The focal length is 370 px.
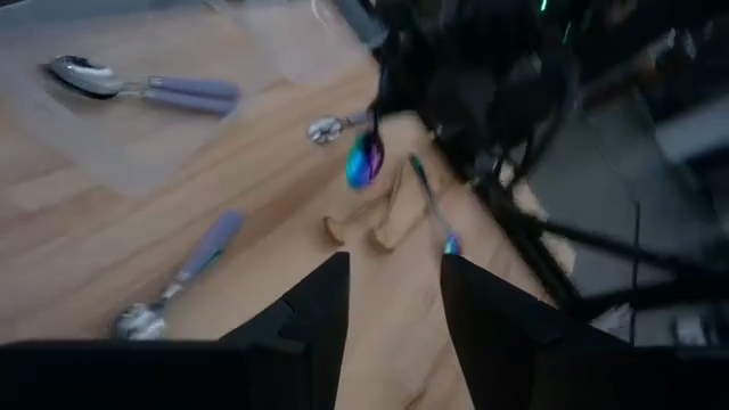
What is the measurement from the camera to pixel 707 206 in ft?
16.002

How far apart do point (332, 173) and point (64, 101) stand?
270 mm

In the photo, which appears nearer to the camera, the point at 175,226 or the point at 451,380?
the point at 175,226

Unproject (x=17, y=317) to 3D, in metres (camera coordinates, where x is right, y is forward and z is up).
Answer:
(-0.235, 0.246, -0.073)

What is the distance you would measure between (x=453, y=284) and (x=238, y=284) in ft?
0.965

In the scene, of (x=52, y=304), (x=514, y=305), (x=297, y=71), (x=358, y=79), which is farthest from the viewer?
(x=358, y=79)

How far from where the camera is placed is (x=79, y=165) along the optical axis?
301 millimetres

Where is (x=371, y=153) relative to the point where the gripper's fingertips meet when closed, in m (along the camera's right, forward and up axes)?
(-0.005, 0.242, 0.072)

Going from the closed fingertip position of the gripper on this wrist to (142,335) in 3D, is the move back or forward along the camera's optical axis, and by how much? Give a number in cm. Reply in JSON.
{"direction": "forward", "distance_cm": 15.3}

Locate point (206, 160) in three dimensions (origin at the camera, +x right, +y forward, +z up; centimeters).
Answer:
(-16.2, 37.2, 4.9)

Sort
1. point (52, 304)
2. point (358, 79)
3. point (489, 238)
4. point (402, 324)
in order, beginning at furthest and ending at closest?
1. point (489, 238)
2. point (358, 79)
3. point (402, 324)
4. point (52, 304)

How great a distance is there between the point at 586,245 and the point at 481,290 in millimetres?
617

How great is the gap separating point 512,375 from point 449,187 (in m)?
0.566

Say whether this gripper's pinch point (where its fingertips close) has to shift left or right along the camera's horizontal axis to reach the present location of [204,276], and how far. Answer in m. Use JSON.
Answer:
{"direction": "left", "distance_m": 0.155}

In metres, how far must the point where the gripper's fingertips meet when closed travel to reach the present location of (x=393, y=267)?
0.370

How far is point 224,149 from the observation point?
15.32 inches

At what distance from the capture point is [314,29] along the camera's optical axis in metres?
0.558

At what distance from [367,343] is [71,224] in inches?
11.61

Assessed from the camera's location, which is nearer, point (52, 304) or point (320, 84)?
point (52, 304)

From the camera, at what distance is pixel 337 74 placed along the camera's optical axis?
0.552 m

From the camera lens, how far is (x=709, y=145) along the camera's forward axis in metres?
4.615

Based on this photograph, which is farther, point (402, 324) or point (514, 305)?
point (402, 324)

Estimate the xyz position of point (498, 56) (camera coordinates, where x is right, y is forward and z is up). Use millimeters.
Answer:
(111, 310, 128)

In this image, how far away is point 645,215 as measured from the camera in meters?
3.983

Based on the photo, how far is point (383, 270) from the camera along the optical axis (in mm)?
462

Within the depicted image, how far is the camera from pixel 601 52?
472 millimetres

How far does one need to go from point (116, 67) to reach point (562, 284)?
0.750 meters
